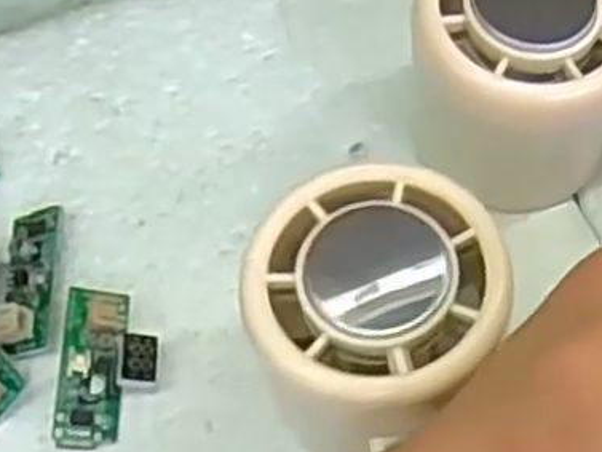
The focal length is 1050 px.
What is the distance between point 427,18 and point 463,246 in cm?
6.0

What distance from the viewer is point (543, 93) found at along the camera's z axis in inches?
9.50

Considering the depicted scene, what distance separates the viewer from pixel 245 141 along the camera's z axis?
0.980 ft

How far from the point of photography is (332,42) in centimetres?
30.8

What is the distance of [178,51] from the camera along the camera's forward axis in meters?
0.314

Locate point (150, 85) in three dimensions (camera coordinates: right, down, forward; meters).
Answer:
(-0.040, -0.039, 0.310)

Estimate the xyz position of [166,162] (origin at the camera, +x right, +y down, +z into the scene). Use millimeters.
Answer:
(-34, -17, 299)

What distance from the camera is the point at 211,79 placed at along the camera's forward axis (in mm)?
309

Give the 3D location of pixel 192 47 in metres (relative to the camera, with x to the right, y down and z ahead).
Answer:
(-0.029, -0.050, 0.314)

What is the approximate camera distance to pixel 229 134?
0.984ft

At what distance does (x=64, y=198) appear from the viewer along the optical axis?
0.296m

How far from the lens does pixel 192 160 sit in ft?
0.976

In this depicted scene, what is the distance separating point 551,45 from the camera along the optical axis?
0.785 ft
